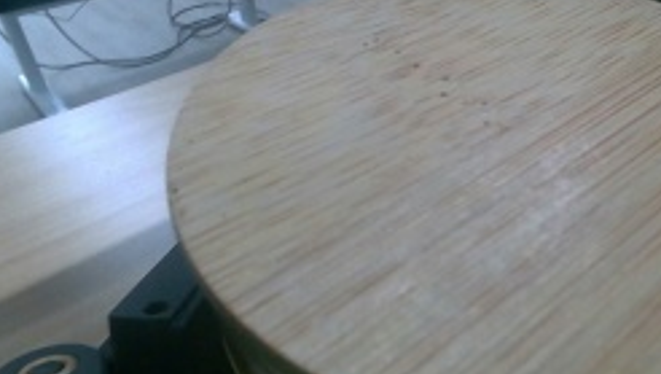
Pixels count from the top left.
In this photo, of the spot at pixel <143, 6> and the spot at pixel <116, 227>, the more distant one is the spot at pixel <143, 6>.
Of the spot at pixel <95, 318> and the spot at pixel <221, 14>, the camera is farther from the spot at pixel <221, 14>.
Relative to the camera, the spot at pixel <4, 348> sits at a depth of 33 cm.
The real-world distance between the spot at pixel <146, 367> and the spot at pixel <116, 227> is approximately 34 cm.
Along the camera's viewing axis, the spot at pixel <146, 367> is 8 cm out.
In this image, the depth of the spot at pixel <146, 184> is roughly 44 cm.
